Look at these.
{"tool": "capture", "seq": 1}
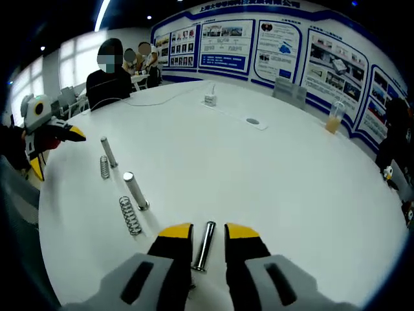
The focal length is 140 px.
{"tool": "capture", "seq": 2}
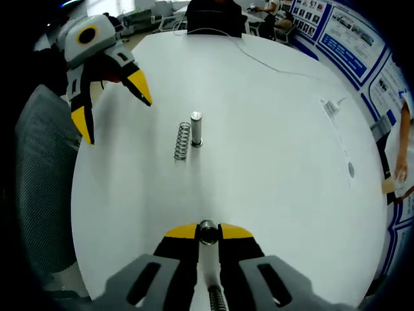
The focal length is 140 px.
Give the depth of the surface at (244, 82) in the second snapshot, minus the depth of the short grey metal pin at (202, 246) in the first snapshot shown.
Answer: 12.7 cm
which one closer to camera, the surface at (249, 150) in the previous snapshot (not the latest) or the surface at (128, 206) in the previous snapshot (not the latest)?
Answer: the surface at (128, 206) in the previous snapshot (not the latest)
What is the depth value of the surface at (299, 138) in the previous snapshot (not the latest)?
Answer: about 34.7 cm
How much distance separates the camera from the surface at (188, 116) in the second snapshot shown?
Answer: about 20.1 cm
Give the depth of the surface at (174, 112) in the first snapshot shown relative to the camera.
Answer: about 38.9 cm
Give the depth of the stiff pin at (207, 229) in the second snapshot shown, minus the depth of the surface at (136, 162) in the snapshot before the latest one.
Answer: -10.5 cm
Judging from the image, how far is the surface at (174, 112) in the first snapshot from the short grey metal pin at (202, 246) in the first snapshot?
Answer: about 36.9 cm
